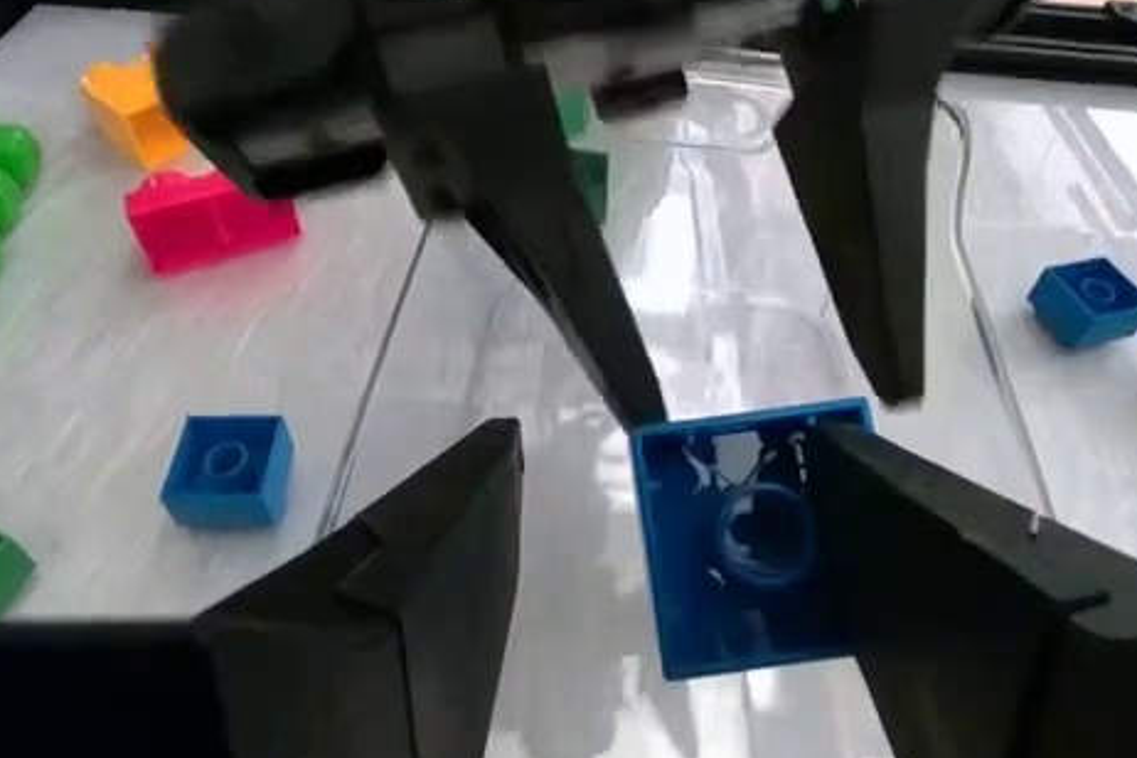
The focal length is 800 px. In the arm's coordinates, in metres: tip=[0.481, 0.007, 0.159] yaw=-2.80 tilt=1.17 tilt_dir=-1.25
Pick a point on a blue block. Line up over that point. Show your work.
Blue block: pixel (744, 618)
Going straight down, the gripper lands at: (664, 465)
Offset right in the image: about 0.009 m
Offset up in the image: about -0.018 m
Image right, in the arm's axes = (cos(yaw), sin(yaw)) = (cos(-2.80), sin(-2.80)) = (-0.942, -0.335)
Image up, in the arm's axes = (-sin(yaw), cos(yaw)) = (0.335, -0.942)
Move = offset right * image right + offset up * image up = 0.009 * (-0.942, -0.335) + (-0.018) * (0.335, -0.942) = (-0.015, 0.014) m
New position = tip + move = (0.481, 0.007) + (-0.015, 0.014) = (0.466, 0.021) m
Length of the move = sqrt((-0.015)^2 + 0.014^2) = 0.021 m
Lined up before moving (within 0.02 m)? 0.021 >= 0.02, so no
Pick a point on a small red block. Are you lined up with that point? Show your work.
Small red block: pixel (198, 220)
Going straight down, the gripper lands at: (664, 465)
Offset right in the image: about -0.169 m
Offset up in the image: about 0.208 m
Image right, in the arm's axes = (cos(yaw), sin(yaw)) = (cos(-2.80), sin(-2.80)) = (-0.942, -0.335)
Image up, in the arm's axes = (-sin(yaw), cos(yaw)) = (0.335, -0.942)
Move = offset right * image right + offset up * image up = -0.169 * (-0.942, -0.335) + 0.208 * (0.335, -0.942) = (0.229, -0.139) m
New position = tip + move = (0.481, 0.007) + (0.229, -0.139) = (0.710, -0.132) m
Length of the move = sqrt(0.229^2 + (-0.139)^2) = 0.268 m
Lined up (within 0.02 m)? 0.268 >= 0.02, so no
